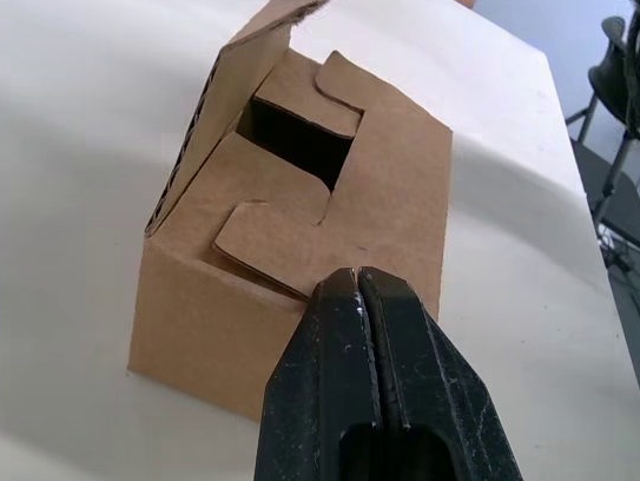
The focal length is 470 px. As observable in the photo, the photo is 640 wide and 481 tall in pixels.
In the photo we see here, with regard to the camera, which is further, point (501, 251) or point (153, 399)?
point (501, 251)

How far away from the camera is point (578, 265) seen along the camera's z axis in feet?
0.929

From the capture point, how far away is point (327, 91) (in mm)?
149

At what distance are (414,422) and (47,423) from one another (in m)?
0.100

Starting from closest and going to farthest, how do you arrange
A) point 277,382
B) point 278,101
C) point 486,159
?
1. point 277,382
2. point 278,101
3. point 486,159

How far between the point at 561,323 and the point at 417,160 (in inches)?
5.84

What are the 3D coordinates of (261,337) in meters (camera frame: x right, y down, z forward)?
(-0.013, 0.021, 0.102)

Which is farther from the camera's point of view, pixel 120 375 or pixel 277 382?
pixel 120 375

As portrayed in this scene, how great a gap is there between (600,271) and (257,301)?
27.0 centimetres

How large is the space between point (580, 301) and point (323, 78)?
0.200 m

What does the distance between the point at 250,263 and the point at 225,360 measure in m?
0.029

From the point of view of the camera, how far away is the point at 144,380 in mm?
127

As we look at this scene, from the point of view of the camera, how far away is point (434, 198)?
0.139 metres

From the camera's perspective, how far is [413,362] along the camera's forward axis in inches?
2.50

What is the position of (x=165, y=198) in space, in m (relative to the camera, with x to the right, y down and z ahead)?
(-0.032, -0.009, 0.097)

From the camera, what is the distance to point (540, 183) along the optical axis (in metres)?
0.334

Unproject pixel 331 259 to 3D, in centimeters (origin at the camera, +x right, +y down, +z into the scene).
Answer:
(0.3, 0.4, 10.6)

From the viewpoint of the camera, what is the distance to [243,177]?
0.371ft

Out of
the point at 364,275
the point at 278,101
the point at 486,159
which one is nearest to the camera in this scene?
the point at 364,275

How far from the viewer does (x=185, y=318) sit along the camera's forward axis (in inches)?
4.18

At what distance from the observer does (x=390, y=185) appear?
13.4 cm
